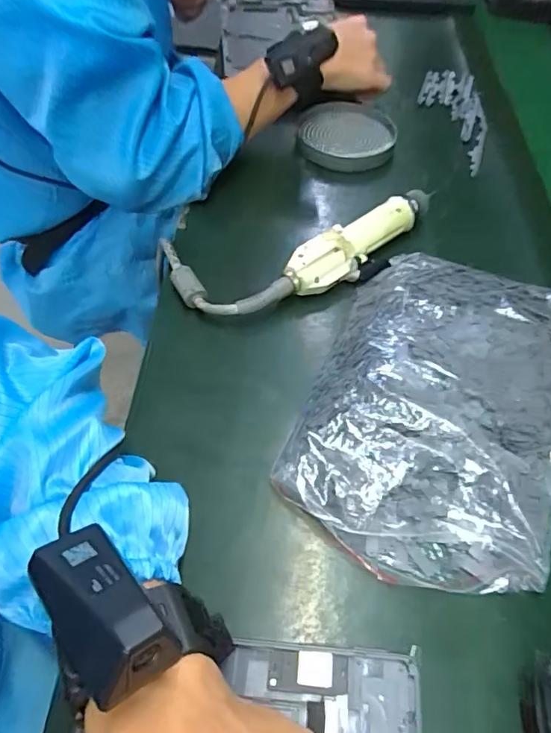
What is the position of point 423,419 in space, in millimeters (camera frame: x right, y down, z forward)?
(102, 37, 347)

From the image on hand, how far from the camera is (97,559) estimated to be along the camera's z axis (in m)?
0.213

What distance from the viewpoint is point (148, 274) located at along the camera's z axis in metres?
0.691

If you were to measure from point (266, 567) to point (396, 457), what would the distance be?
0.110m

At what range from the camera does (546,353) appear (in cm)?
39.3

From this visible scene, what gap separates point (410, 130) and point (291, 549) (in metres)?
0.534

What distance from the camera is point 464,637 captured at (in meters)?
0.291

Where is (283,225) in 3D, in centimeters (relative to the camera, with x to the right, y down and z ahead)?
(1.2, -17.3, 63.6)

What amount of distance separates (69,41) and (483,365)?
0.395 metres

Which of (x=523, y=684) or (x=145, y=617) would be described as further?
(x=523, y=684)

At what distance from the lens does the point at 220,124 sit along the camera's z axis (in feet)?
1.606

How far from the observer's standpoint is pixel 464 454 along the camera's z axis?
0.343 meters

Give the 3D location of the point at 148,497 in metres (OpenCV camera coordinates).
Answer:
(-0.065, 0.069, 0.272)

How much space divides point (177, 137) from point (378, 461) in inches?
13.21

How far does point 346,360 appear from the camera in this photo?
38.9 centimetres

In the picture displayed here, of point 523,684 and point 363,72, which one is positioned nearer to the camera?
point 523,684

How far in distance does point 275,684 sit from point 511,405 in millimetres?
236

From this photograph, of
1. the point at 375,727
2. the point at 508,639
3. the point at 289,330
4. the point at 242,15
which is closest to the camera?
the point at 375,727

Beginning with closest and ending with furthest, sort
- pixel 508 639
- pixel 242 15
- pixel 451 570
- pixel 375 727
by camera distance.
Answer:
pixel 375 727
pixel 508 639
pixel 451 570
pixel 242 15

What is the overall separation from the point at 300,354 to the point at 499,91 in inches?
20.33

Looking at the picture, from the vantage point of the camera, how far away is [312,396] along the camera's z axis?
37.9cm

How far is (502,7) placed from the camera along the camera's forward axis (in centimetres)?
84.9
